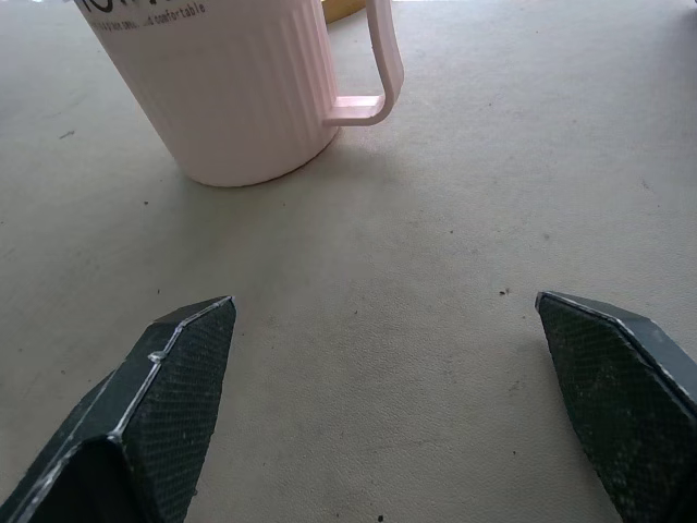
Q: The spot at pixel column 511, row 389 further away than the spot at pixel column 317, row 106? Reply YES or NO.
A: NO
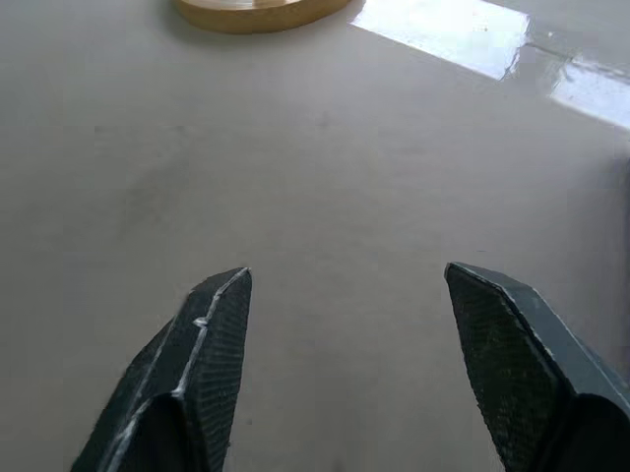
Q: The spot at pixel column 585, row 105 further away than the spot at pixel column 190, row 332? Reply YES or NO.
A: YES
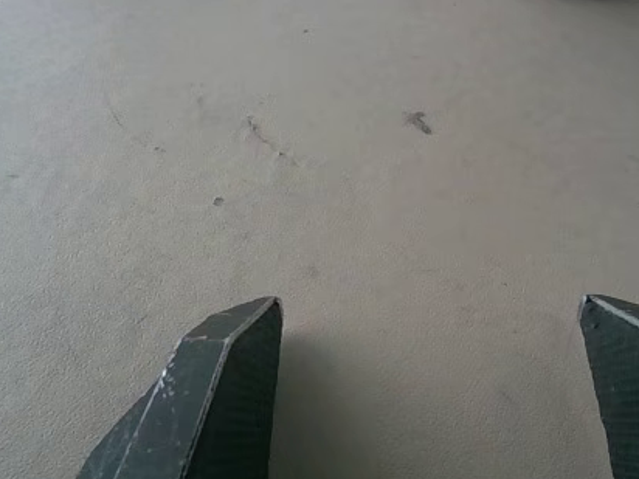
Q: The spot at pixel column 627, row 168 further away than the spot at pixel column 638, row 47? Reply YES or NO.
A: NO
